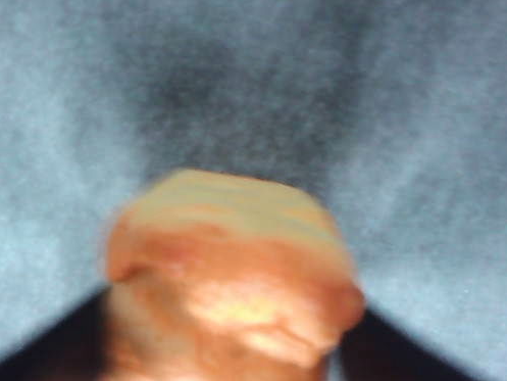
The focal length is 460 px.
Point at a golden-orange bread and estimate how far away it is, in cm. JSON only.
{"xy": [230, 273], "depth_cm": 9.4}
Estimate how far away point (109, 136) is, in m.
0.125
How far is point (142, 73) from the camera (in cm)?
11.6
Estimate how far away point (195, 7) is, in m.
0.108
